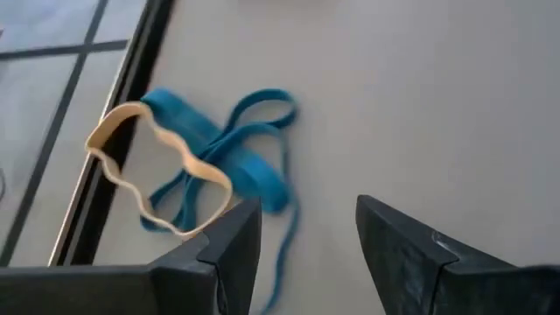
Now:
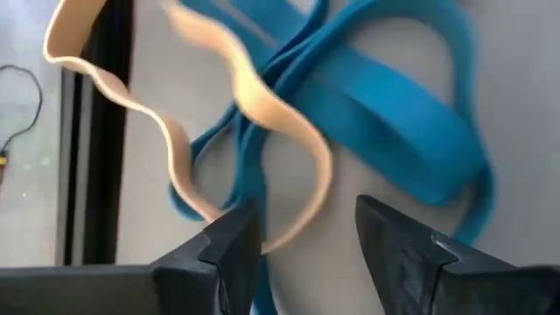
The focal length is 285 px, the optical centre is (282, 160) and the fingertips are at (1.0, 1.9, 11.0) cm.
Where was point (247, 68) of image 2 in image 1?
[188, 154]
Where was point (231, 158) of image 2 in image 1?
[178, 198]
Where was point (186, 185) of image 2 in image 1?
[151, 213]
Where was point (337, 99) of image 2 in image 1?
[234, 168]
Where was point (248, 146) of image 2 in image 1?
[189, 189]
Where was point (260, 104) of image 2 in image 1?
[198, 167]
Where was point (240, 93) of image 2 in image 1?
[186, 163]
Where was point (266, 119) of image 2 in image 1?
[201, 174]
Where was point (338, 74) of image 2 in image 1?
[235, 157]
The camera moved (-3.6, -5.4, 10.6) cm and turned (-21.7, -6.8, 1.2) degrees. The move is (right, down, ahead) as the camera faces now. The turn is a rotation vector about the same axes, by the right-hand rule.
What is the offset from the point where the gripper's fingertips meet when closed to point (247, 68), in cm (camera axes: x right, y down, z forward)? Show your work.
In image 1: (188, 154)
Lens distortion: small, but the point shifts too little to triangulate reliably
Depth by eye: about 10.5 cm
Right of the camera = (x - centre x) * depth / focal length = (247 - 282) * 10.5 / 285 = -1.3 cm
Down from the camera = (y - centre y) * depth / focal length = (68 - 160) * 10.5 / 285 = -3.4 cm
From the fingertips = (right, down, depth) - fingertips = (-1.3, -3.4, 10.5) - (1.0, 1.9, 11.0) = (-2.3, -5.3, -0.5) cm
Would closing now pinch that exact spot? no
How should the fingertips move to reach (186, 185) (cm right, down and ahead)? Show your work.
In image 1: (151, 213)
Lens distortion: small
Corrected for the turn = (151, 213) rotated by (21.7, 6.8, -1.2) degrees = (190, 106)
Shift in y = 106 - 185 = -79 px
Pixels from centre = 106 - 160 = -54 px
Depth = (focal length * move down - pixels from centre * move ahead) / shift = (285 * (-5.4) - (-54) * 10.6) / (-79) = (-1539 - (-572.4)) / (-79) = -966.6 / (-79) = 12.2 cm
Right of the camera = (x - centre x) * depth / focal length = (186 - 282) * 12.2 / 285 = -4.1 cm
Down from the camera = (y - centre y) * depth / focal length = (185 - 160) * 12.2 / 285 = 1.1 cm
From the fingertips = (right, down, depth) - fingertips = (-4.1, 1.1, 12.2) - (1.0, 1.9, 11.0) = (-5.1, -0.8, 1.2) cm
Would closing now pinch that exact spot? no
